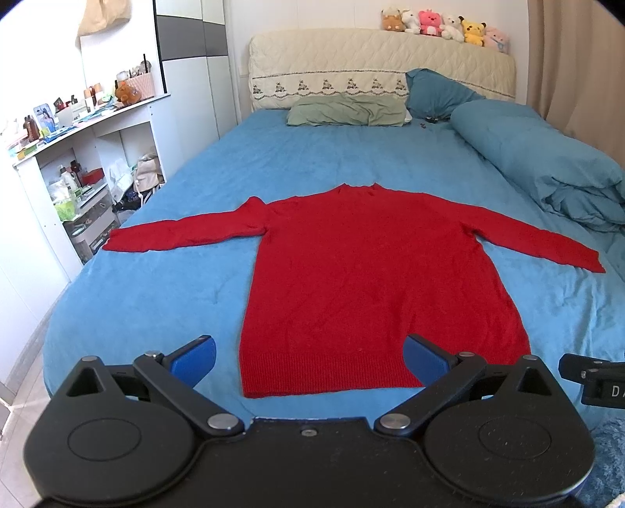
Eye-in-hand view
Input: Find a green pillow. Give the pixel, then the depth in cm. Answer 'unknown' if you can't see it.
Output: (347, 111), 129.4 centimetres
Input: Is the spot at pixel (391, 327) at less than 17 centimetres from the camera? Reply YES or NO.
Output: NO.
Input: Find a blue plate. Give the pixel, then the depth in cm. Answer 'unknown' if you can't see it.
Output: unknown
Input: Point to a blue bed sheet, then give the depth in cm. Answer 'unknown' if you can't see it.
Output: (164, 296), 45.9 centimetres
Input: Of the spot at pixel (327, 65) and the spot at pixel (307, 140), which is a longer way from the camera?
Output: spot at pixel (327, 65)
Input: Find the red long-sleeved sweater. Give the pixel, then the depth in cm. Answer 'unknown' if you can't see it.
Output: (363, 273), 47.1 centimetres
